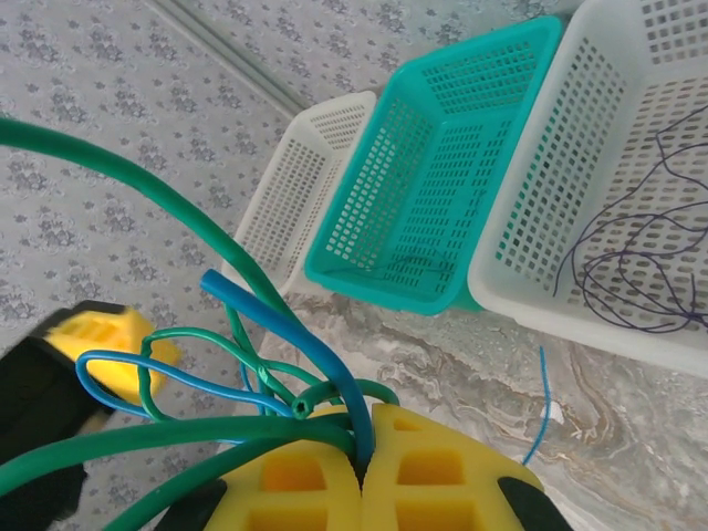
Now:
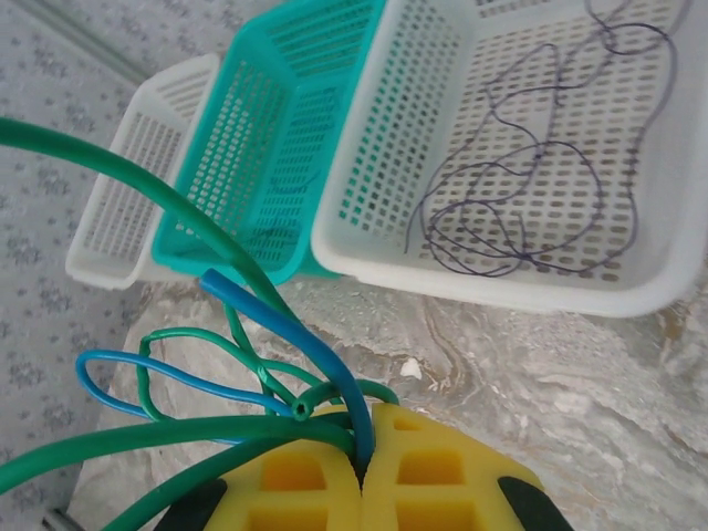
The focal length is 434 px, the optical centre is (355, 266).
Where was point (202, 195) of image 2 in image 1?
[351, 220]
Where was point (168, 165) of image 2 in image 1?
[312, 187]
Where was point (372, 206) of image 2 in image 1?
[526, 247]
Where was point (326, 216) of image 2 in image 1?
[484, 256]
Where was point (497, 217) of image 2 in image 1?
[661, 271]
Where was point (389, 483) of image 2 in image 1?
on the gripper
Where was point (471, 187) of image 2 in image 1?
[632, 238]
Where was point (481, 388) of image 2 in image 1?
[633, 445]
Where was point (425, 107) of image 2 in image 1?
[585, 152]
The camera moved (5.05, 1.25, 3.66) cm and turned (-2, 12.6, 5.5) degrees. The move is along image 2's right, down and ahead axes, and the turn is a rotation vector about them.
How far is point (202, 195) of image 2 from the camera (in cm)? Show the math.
In image 1: (351, 220)
Lens distortion: small
With the camera's turn undone = (351, 220) rotated by (2, -12.6, -5.5) degrees = (248, 208)
Disparity in x = 248 - 202 = 46 px
Pixels from centre = 248 - 355 = -107 px
Depth = (focal length × move right - pixels from centre × move ahead) / disparity = (434 × 5.05 - (-107) × 3.66) / 46 = (2191.7 - (-391.62)) / 46 = 2583.32 / 46 = 56.2 cm
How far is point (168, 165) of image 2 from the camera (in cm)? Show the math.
In image 1: (312, 187)
Lens distortion: small
With the camera's turn undone = (312, 187) rotated by (2, -12.6, -5.5) degrees = (203, 176)
Disparity in x = 203 - 168 = 35 px
Pixels from centre = 203 - 355 = -152 px
Depth = (focal length × move right - pixels from centre × move ahead) / disparity = (434 × 5.05 - (-152) × 3.66) / 35 = (2191.7 - (-556.32)) / 35 = 2748.02 / 35 = 78.5 cm
